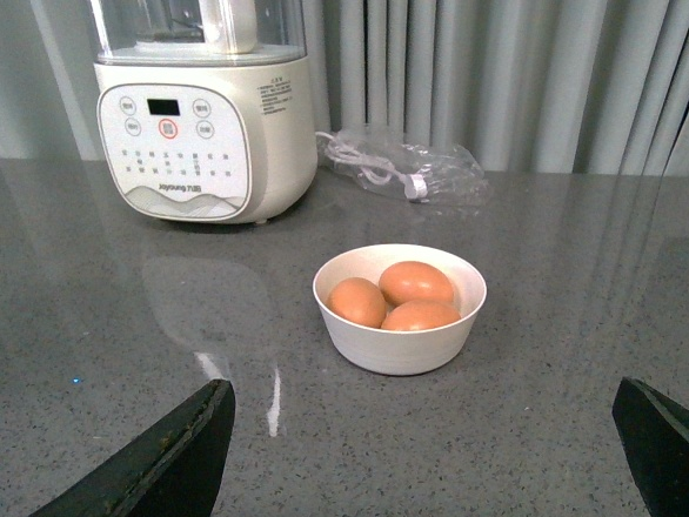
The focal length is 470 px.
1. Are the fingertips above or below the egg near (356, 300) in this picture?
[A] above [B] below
B
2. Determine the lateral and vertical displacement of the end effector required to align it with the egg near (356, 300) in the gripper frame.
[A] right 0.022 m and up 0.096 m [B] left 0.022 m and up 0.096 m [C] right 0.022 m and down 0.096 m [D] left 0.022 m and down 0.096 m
D
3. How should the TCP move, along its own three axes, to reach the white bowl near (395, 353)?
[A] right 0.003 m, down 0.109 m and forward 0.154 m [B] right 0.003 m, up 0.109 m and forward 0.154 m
A
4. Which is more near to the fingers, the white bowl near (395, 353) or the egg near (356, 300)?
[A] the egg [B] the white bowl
B
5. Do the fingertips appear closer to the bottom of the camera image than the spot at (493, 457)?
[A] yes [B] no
B
